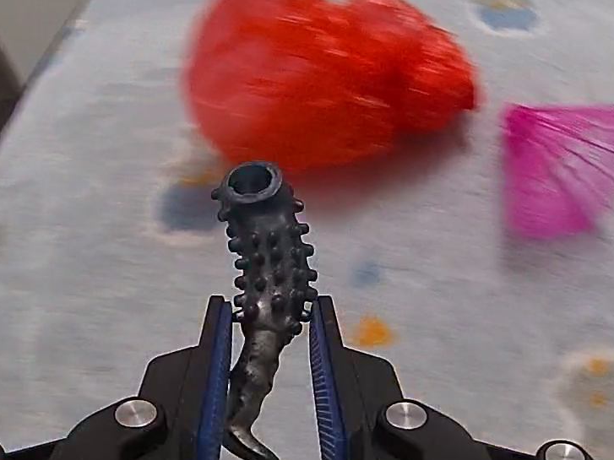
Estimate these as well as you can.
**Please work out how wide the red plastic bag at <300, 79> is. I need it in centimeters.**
Approx. 7.9 cm.

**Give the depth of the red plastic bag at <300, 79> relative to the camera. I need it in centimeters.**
Approx. 23.0 cm.

